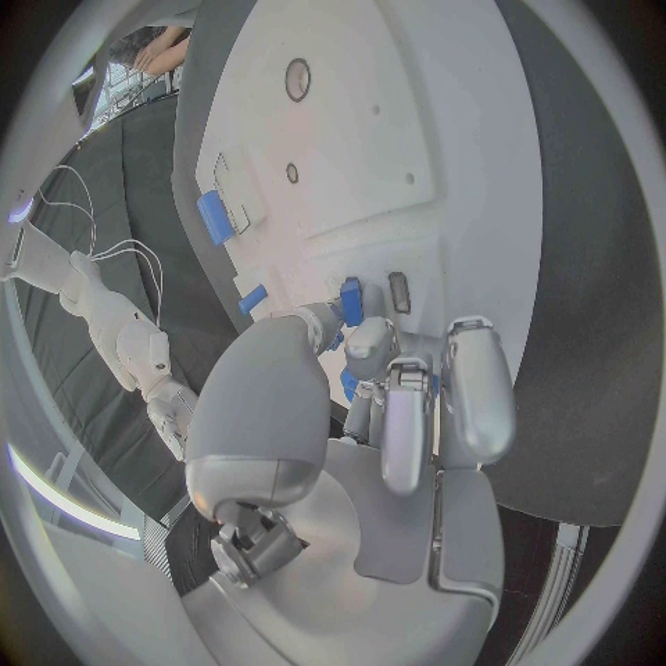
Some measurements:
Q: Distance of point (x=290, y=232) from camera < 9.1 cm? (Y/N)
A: N.
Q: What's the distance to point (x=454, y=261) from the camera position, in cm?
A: Depth: 8.4 cm.
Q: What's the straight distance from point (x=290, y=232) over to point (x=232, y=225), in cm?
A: Straight line: 10.8 cm.
